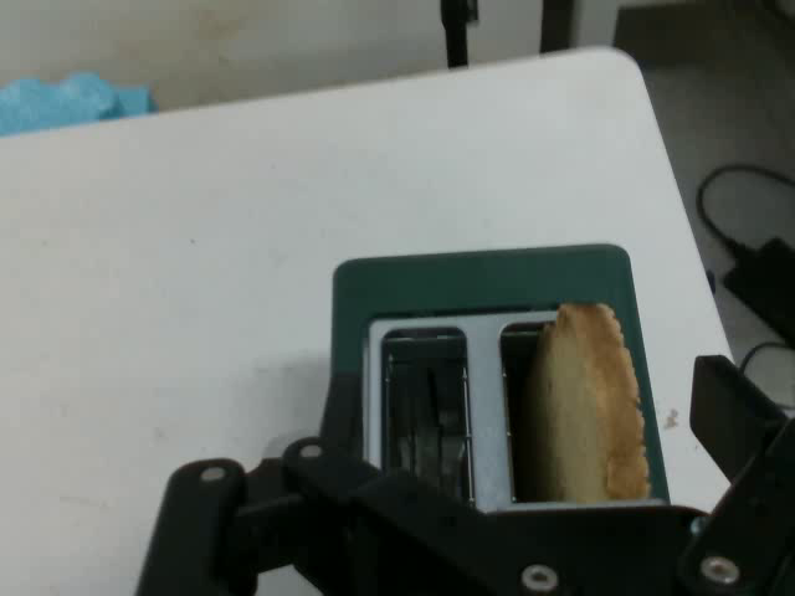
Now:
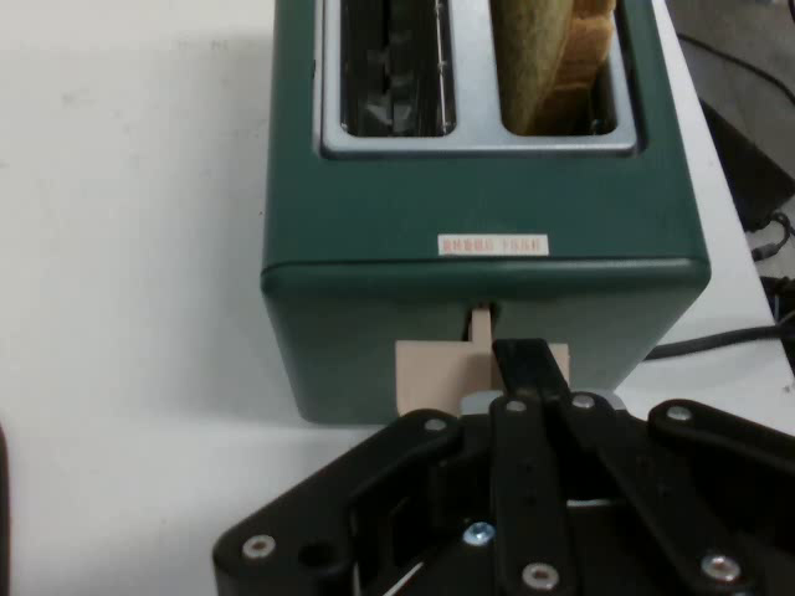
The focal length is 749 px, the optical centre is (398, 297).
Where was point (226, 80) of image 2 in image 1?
[297, 408]
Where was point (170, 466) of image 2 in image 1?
out of view
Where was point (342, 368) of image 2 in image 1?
out of view
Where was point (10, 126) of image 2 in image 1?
[108, 465]
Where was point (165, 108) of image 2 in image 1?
[243, 442]
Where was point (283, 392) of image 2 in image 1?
out of view
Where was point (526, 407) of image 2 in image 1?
out of view
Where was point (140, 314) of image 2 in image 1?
out of view
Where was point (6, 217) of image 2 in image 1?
[104, 566]
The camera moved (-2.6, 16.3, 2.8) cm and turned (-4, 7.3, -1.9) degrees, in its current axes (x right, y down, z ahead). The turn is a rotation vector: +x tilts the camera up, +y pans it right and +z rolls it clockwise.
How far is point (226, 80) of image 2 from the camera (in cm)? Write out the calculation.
Same point in image 1: (297, 408)
Lens distortion: small
Without the rotation = (297, 408) rotated by (4, -7.3, 1.9) degrees = (196, 352)
Shift in y = 352 − 80 = 272 px
Pixels from centre = 352 − 297 = 55 px
Depth = (focal length × move down − pixels from centre × move ahead) ÷ shift = (749 × 16.3 − 55 × 2.8) ÷ 272 = (12208.7 − 154) ÷ 272 = 12054.7 ÷ 272 = 44.3 cm
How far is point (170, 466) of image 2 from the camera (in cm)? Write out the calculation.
Same point in image 1: out of view, so can't triangulate
Depth ≈ 34.4 cm
